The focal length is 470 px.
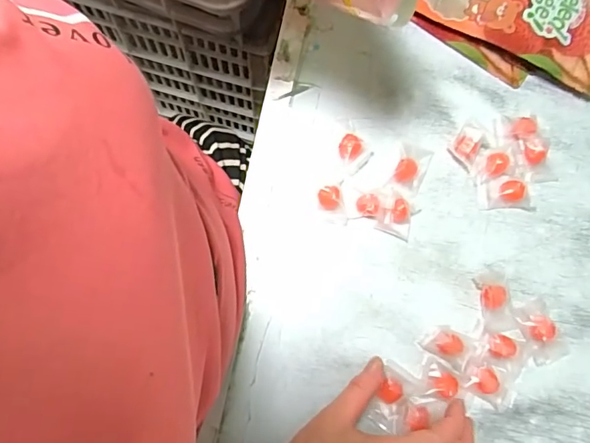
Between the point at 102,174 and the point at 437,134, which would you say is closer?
the point at 102,174

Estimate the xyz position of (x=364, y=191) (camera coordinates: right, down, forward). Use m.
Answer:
(0.066, -0.028, 0.446)

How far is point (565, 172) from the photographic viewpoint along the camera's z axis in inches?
18.01

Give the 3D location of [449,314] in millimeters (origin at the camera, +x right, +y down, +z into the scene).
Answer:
(139, 83, 426)

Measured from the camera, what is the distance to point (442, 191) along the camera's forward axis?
1.479ft

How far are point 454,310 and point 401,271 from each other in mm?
58

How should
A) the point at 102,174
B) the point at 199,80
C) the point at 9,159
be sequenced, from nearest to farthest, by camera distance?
the point at 9,159
the point at 102,174
the point at 199,80

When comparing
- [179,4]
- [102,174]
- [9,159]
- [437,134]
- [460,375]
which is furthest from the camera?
[179,4]

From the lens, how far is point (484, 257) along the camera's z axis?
439 millimetres

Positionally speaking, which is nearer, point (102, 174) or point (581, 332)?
point (102, 174)

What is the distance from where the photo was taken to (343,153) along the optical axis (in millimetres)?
449

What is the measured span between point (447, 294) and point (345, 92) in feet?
0.71

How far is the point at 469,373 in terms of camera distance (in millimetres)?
406

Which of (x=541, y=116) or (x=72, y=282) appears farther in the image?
(x=541, y=116)

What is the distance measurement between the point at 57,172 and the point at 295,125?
0.953 ft

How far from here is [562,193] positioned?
0.45 meters

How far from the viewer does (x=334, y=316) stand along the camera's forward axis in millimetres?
419

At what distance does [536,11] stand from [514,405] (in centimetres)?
37.6

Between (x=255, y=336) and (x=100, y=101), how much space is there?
0.25 m

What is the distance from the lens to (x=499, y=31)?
0.47 metres

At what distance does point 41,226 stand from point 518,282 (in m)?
0.40

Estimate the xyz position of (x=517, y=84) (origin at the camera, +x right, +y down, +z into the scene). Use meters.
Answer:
(0.224, -0.138, 0.477)

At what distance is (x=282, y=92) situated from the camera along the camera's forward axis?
0.47 metres
